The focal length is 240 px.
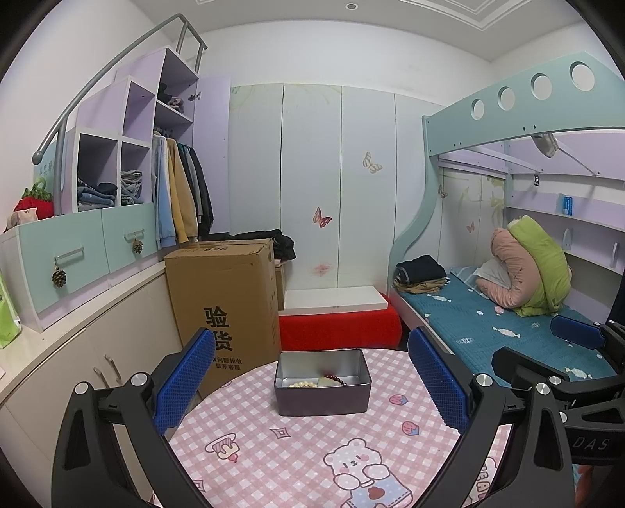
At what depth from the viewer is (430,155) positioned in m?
1.486

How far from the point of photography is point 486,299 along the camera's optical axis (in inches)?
51.37

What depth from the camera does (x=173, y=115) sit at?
1080 mm

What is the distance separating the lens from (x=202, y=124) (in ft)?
4.311

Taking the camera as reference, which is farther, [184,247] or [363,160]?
[363,160]

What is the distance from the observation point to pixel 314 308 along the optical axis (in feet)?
4.747

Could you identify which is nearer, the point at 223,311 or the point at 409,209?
the point at 223,311

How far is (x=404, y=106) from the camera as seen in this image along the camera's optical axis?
1.438 metres

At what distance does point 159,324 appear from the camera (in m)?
0.846

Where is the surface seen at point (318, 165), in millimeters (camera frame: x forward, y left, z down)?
(1536, -36, -643)

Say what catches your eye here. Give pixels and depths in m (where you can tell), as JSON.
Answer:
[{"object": "teal sheet", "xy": [488, 328], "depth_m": 0.982}, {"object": "cream bead bracelet", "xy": [303, 384]}, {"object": "pink checked cloth", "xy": [274, 453], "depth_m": 0.256}, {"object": "open grey tin box", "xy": [322, 403], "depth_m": 0.325}, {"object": "tall cardboard box", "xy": [227, 297], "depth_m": 0.943}, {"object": "white board", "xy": [334, 300], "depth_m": 1.536}]

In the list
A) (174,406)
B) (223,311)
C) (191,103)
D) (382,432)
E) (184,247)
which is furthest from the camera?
(191,103)

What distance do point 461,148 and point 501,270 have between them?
32.89 inches

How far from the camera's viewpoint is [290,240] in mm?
1494

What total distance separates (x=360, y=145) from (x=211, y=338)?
5.518ft

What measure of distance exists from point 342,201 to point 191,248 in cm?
102.6

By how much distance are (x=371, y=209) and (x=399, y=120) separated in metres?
0.720

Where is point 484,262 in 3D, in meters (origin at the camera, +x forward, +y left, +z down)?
(1.770, -1.523, 0.006)
